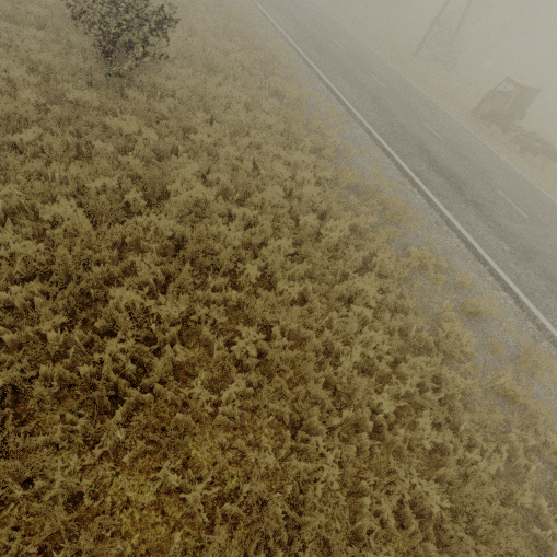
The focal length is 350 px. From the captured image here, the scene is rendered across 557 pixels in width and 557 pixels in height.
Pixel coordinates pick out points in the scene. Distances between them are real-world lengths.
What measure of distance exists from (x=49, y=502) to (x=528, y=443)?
693 cm

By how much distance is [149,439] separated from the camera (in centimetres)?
471

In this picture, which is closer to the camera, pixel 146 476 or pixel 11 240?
pixel 146 476

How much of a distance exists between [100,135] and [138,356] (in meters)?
5.89

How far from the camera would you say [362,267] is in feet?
26.7

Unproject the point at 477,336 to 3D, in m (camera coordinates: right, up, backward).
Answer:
(4.37, -1.26, -7.45)

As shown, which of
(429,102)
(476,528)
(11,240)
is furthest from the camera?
(429,102)

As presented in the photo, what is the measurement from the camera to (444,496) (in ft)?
15.9

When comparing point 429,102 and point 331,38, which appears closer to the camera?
point 429,102

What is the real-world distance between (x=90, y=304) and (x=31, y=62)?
25.2ft

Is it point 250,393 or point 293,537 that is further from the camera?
point 250,393

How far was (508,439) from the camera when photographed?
5.79m

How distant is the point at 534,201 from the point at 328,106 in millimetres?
8833

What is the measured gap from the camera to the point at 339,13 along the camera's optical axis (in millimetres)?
29512

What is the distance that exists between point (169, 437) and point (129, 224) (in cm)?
406

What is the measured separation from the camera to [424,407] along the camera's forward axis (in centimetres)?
611

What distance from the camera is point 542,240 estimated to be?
10.8 m

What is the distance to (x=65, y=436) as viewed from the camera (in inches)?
176

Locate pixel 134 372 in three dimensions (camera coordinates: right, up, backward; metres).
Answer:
(-1.98, -1.29, -5.00)

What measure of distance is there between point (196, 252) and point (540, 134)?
78.8ft

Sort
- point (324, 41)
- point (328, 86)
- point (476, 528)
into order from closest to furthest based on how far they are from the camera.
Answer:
point (476, 528) < point (328, 86) < point (324, 41)

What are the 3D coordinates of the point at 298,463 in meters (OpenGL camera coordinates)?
(0.27, -2.42, -4.64)

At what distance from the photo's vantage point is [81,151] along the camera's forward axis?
26.6 ft
